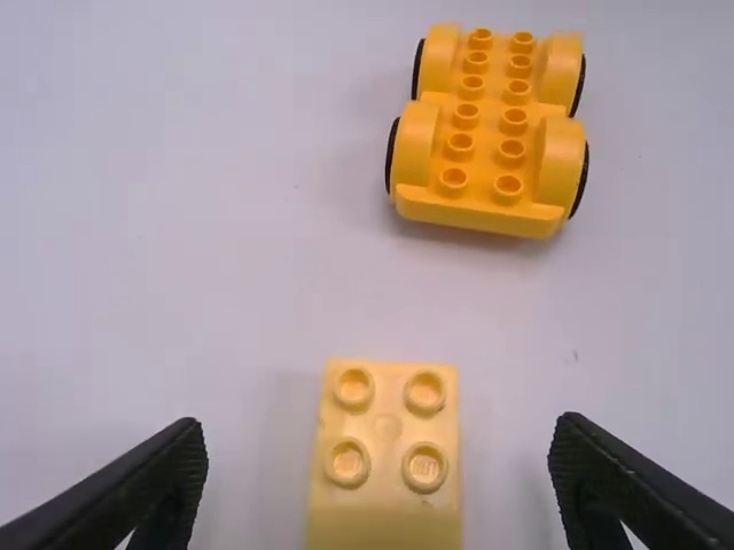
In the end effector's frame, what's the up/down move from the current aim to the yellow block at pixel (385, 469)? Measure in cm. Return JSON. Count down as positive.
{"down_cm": 0.5}
